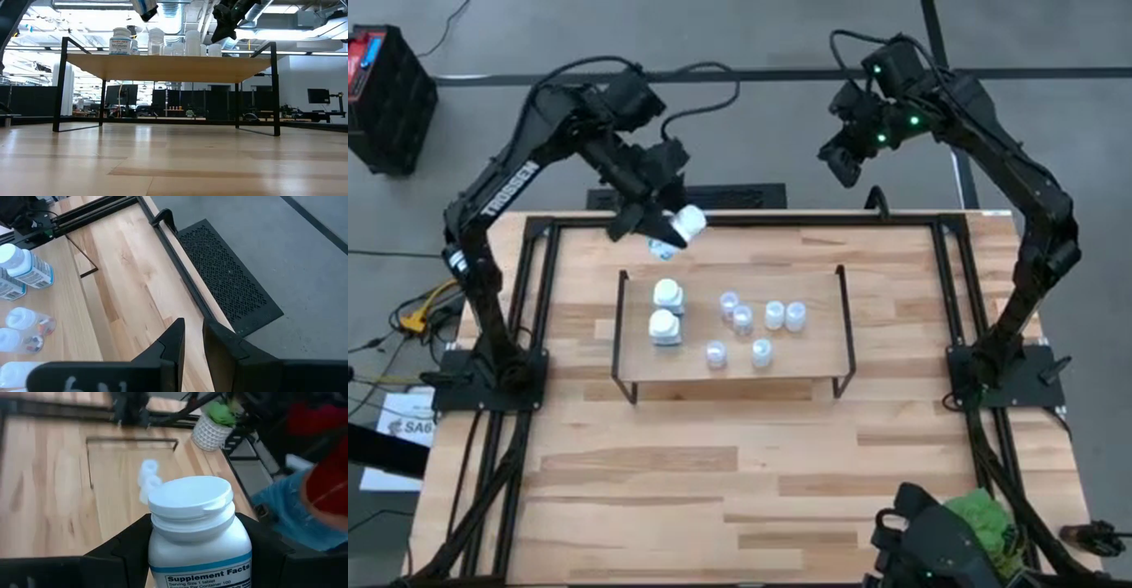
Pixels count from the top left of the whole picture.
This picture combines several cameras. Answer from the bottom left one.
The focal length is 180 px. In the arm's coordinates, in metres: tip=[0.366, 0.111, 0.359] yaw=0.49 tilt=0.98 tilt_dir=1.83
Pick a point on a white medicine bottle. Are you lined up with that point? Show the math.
White medicine bottle: pixel (190, 501)
Spot straight below the gripper: (191, 522)
Gap right in the image ≈ -0.017 m
Gap up in the image ≈ -0.008 m (measured parallel to the ground, though from here the point appears above the landing spot)
Image right, in the arm's axes = (cos(yaw), sin(yaw)) = (cos(0.49), sin(0.49)) = (0.882, 0.471)
Image up, in the arm's axes = (-sin(yaw), cos(yaw)) = (-0.471, 0.882)
Move = gap right · image right + gap up · image up = -0.017 · (0.882, 0.471) + (-0.008) · (-0.471, 0.882) = (-0.011, -0.015) m
Goal = tip + move = (0.366, 0.111) + (-0.011, -0.015) = (0.355, 0.096) m
Length of the move = √((-0.011)² + (-0.015)²) = 0.019 m
Lined up (within 0.02 m)? 0.019 < 0.02, so yes
